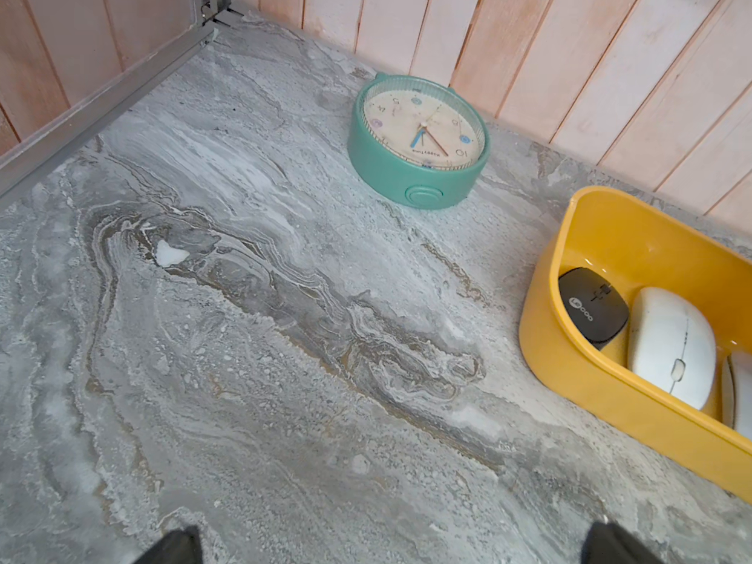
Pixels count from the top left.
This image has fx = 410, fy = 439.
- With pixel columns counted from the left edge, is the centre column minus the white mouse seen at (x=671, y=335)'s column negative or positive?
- negative
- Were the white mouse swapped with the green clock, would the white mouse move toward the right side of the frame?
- no
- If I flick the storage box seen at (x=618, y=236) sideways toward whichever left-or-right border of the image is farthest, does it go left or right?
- left
